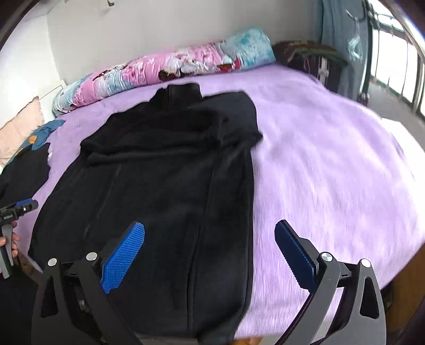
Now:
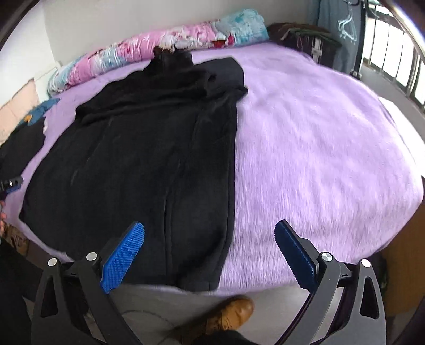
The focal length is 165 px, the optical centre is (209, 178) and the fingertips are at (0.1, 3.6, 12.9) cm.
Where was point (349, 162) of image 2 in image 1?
[361, 220]
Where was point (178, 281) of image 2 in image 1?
[199, 336]
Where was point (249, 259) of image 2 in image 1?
[262, 319]
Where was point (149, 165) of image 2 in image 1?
[165, 232]
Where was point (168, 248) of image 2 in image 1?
[189, 312]
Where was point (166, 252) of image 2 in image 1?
[187, 315]
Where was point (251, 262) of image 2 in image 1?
[263, 320]
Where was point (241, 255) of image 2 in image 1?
[255, 316]
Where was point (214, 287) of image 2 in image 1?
[231, 339]
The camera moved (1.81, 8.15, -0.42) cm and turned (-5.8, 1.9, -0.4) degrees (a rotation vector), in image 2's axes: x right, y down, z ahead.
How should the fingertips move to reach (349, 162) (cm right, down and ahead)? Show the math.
Match in image 1: (361, 220)
Lens distortion: too large to triangulate
Depth ~ 20.9 cm
Right of the camera ~ 24.4 cm
Down from the camera ~ -2.7 cm
From the fingertips = (right, down, depth) - fingertips = (24.4, -2.7, 20.9) - (0.1, 3.6, 12.9) = (24.3, -6.3, 8.0) cm
Between the fingers? no
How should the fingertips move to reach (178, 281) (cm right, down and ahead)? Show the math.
Match in image 1: (199, 336)
Lens distortion: too large to triangulate
Depth ~ 17.1 cm
Right of the camera ~ -3.7 cm
Down from the camera ~ 12.7 cm
From the fingertips = (right, down, depth) - fingertips = (-3.7, 12.7, 17.1) - (0.1, 3.6, 12.9) = (-3.8, 9.1, 4.2) cm
Between the fingers? no
